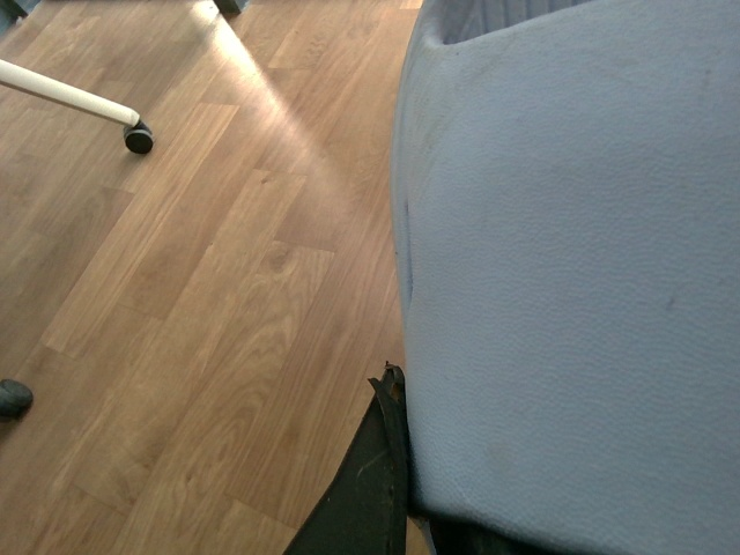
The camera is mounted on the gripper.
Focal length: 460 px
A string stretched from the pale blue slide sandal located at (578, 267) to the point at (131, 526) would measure 66 centimeters.
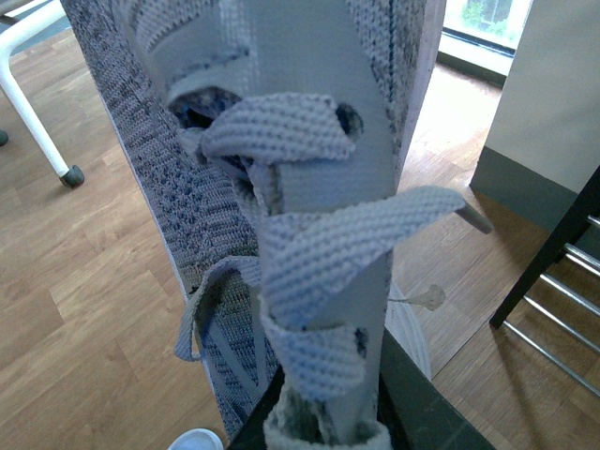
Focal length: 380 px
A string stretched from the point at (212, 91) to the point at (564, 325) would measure 69 centimeters.
